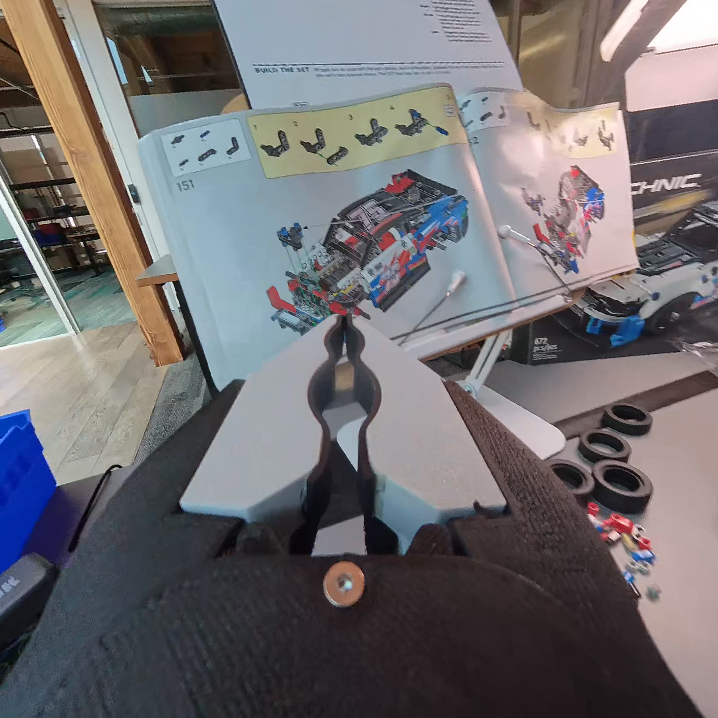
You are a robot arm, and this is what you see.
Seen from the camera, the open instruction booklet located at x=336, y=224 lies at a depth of 254mm.
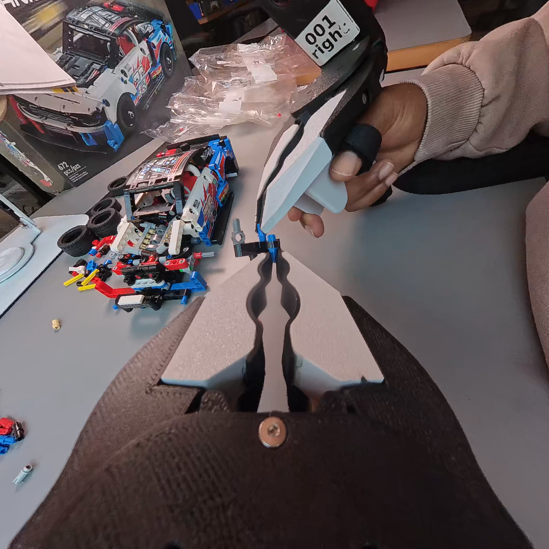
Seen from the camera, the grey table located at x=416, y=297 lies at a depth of 184mm.
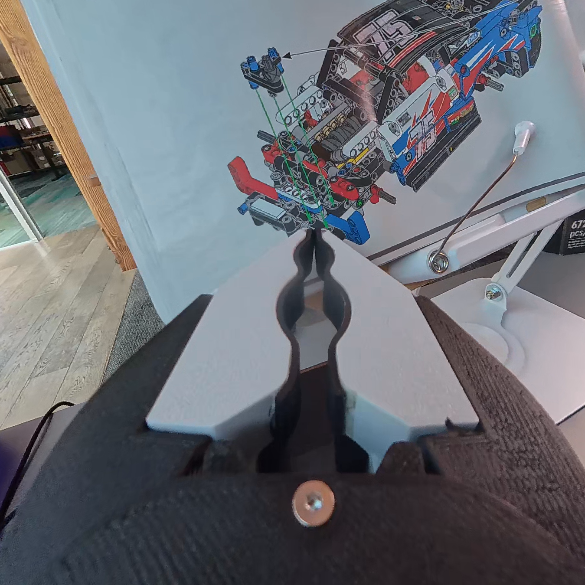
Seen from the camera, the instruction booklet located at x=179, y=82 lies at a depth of 139mm.
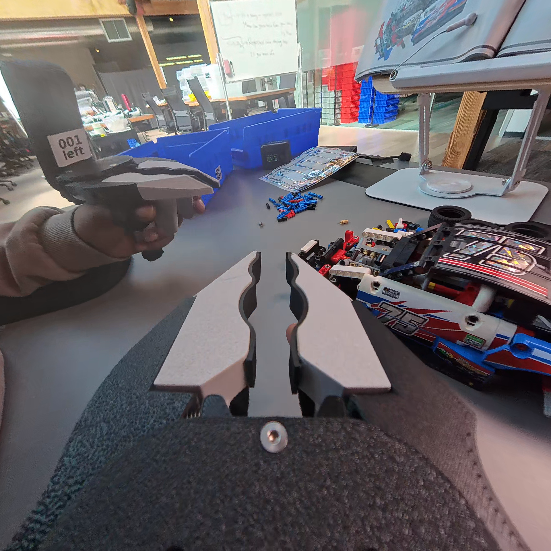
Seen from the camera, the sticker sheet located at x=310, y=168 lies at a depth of 529mm.
